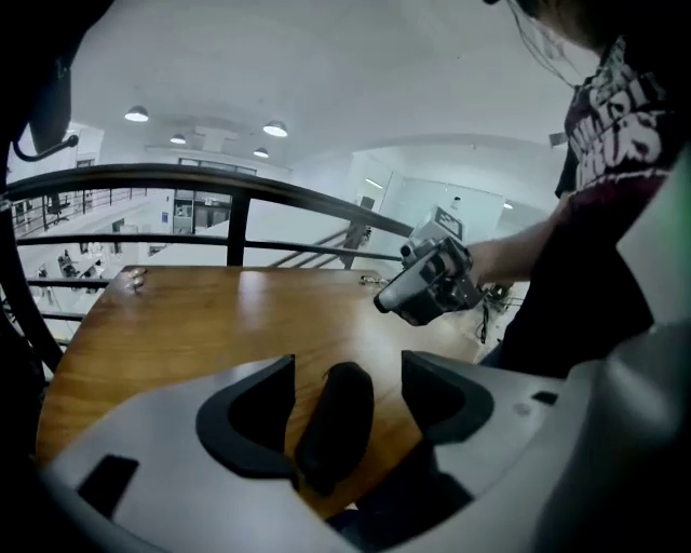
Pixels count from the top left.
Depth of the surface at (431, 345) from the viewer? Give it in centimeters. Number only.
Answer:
41.7
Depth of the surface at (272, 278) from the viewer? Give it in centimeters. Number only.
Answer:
47.5
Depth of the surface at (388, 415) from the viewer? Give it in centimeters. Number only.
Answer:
21.0
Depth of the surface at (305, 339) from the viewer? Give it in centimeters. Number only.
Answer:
30.5
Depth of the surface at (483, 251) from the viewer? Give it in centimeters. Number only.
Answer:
20.8
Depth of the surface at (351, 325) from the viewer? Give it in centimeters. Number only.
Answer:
39.5
